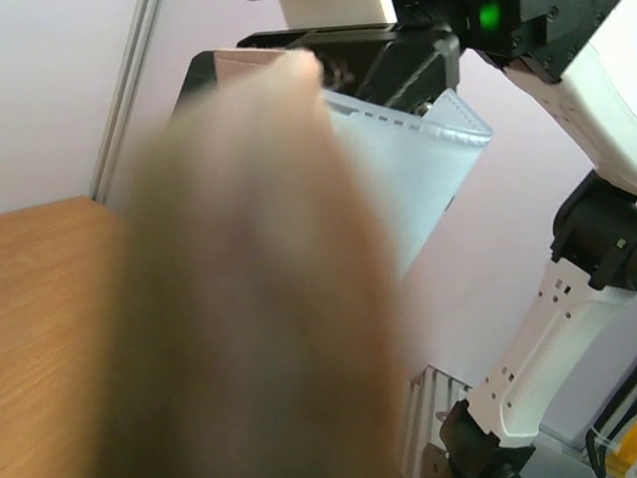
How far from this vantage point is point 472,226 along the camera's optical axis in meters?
0.775

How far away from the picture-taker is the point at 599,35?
0.906ft

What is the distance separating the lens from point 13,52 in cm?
64.3

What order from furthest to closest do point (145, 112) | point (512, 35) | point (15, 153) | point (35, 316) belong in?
point (145, 112)
point (15, 153)
point (35, 316)
point (512, 35)

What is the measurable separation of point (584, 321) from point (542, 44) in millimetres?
276

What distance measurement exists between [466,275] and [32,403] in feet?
2.090

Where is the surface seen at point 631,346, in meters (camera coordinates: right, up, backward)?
(0.485, -0.166, -0.753)

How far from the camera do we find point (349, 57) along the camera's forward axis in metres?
0.166

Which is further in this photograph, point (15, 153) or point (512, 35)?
point (15, 153)

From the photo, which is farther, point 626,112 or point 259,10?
point 259,10

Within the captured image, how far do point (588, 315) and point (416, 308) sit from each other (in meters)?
0.418

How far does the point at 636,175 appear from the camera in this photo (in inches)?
14.41

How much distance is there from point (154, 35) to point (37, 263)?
0.452 m

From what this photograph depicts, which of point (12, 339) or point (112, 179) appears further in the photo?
point (112, 179)

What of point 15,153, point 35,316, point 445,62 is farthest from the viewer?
point 15,153

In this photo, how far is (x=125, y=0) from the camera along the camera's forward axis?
78.6 centimetres

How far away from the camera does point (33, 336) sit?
0.556m

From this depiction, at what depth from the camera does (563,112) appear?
328mm

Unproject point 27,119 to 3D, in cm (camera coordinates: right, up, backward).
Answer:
(-45.4, 18.6, -71.6)

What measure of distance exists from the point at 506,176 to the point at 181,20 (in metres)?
0.613

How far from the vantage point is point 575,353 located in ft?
1.480

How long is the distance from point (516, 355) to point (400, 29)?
1.301ft

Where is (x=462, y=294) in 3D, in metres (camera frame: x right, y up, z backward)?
(0.242, -0.094, -0.810)
